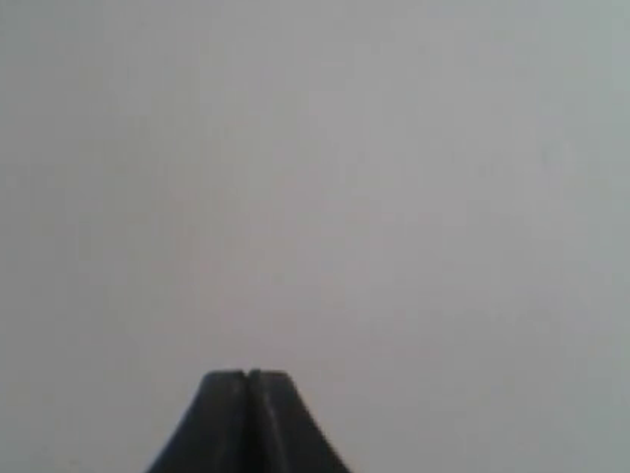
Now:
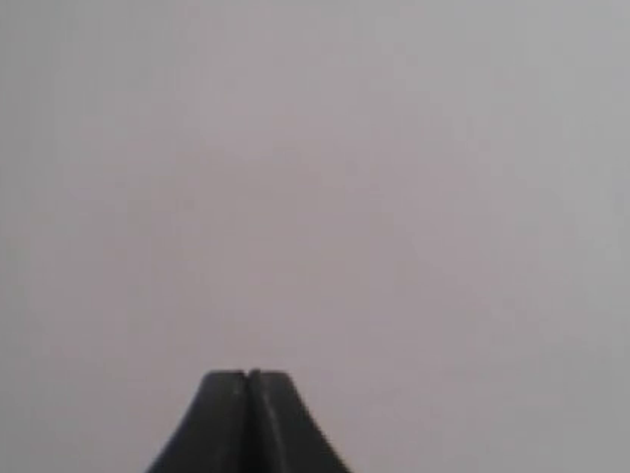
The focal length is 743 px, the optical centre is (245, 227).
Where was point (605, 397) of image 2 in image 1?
out of view
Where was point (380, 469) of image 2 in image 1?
out of view
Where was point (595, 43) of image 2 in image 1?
out of view
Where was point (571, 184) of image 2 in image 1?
out of view
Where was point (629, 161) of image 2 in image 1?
out of view
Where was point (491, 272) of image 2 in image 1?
out of view
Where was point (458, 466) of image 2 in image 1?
out of view
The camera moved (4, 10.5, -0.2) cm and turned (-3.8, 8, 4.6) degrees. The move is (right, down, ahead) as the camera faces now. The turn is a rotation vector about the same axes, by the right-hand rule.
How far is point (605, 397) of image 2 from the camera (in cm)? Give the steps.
Same point in image 1: out of view, so can't triangulate
Depth by eye ~ 68.6 cm
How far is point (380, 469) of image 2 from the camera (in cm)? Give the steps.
Same point in image 1: out of view, so can't triangulate
Depth by eye ~ 67.5 cm
